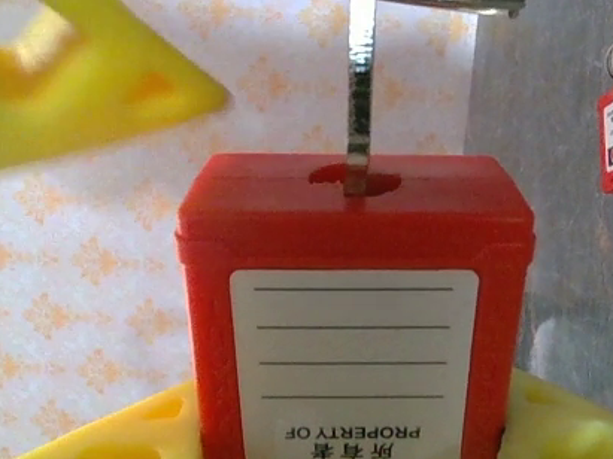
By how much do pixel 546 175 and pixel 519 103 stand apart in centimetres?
8.8

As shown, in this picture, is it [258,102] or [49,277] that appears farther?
[49,277]

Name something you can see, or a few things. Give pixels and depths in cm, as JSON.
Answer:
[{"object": "padlock", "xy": [355, 325], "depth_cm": 6.5}]

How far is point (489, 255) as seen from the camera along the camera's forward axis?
61 mm

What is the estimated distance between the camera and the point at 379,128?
2.054 feet

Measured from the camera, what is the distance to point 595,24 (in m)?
0.31

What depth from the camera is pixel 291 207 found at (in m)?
0.06

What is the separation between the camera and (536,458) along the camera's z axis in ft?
0.22

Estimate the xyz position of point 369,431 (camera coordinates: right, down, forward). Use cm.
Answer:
(0.8, 2.4, 7.1)

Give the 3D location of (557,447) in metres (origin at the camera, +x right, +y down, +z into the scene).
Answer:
(0.030, 0.026, 0.069)

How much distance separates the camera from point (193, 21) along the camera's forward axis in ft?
1.99

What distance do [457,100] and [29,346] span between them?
0.58 metres

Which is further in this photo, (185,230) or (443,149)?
(443,149)

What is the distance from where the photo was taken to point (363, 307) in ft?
0.21

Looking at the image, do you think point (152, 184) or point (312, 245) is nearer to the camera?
point (312, 245)

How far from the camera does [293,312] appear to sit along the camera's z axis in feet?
0.21

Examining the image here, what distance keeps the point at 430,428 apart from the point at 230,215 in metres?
0.04

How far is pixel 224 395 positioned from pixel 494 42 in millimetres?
513
